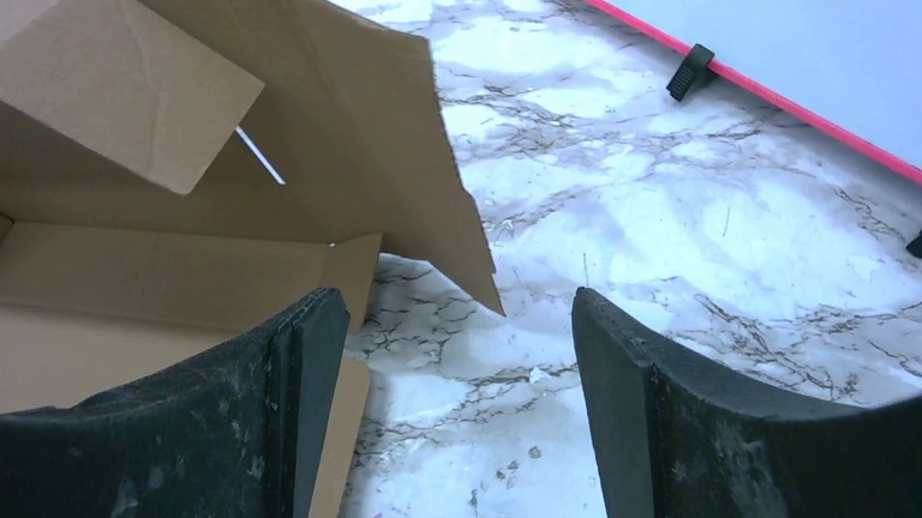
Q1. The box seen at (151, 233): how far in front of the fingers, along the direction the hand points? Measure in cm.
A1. 14.5 cm.

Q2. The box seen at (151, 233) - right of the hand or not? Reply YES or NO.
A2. NO.

